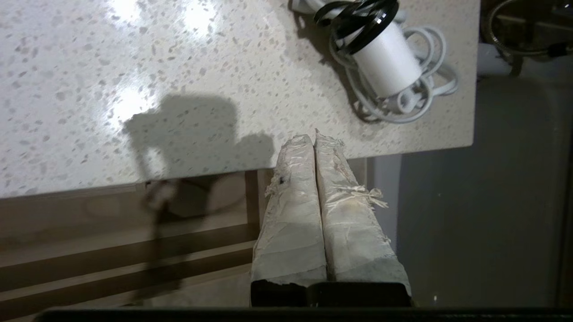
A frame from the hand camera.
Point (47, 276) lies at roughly 63.5 cm from the camera.
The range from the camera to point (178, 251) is 75.0 cm.
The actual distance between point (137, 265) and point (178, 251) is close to 9.9 cm.
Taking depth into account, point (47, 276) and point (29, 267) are 3.9 cm apart.
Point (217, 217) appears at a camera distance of 78.7 cm.
